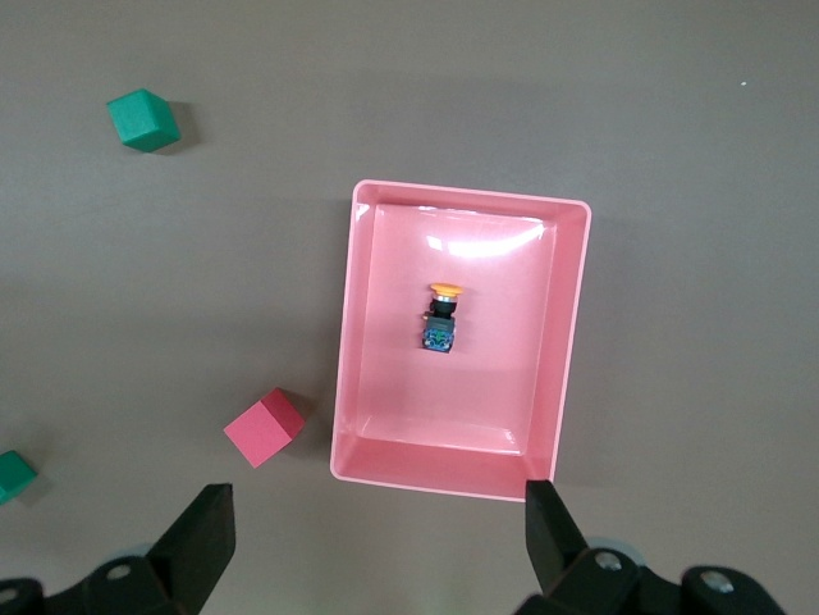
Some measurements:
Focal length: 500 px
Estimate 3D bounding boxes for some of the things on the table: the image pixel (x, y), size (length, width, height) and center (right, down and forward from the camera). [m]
1. green cube: [143, 121]; [0.058, 0.057, 0.050]; [-0.304, -0.215, 0.580] m
2. pink cube: [265, 428]; [0.068, 0.060, 0.062]; [-0.172, 0.142, 0.609] m
3. pink plastic tray: [483, 418]; [0.325, 0.246, 0.085]; [0.050, 0.035, 0.570] m

